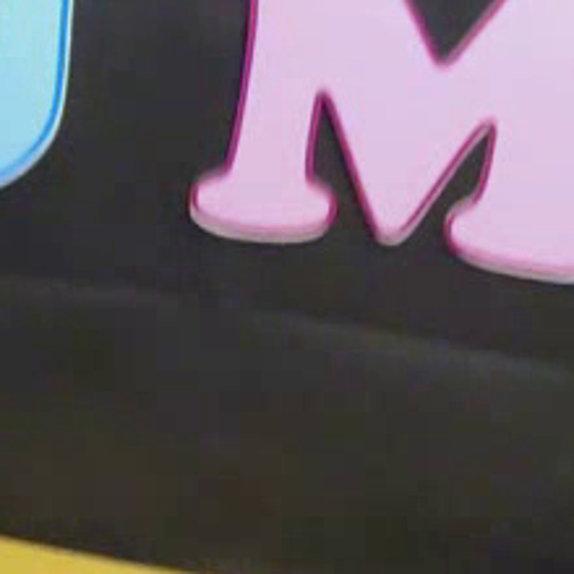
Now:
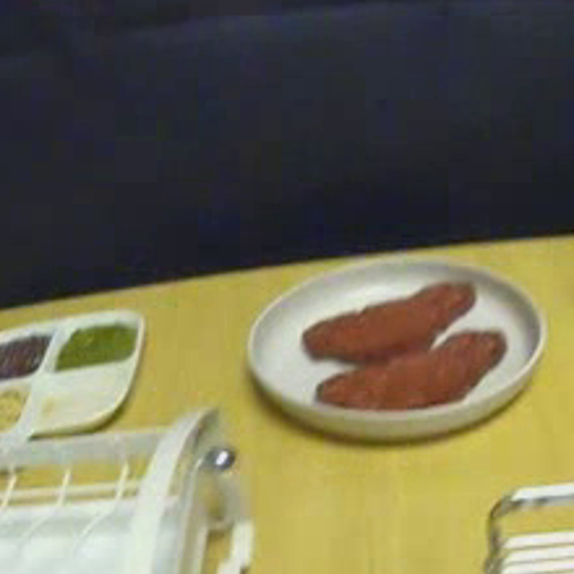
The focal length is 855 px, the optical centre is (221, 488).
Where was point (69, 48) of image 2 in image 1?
[217, 306]
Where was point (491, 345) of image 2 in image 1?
out of view
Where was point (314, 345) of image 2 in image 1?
out of view
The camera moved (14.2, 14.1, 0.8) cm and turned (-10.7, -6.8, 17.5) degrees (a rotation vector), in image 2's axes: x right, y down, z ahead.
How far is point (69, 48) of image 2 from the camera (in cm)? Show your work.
Match in image 1: (217, 306)
Lens distortion: too large to triangulate
Depth ~ 64.6 cm
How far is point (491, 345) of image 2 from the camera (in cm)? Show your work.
Match in image 1: out of view, so can't triangulate
Depth ~ 54.2 cm
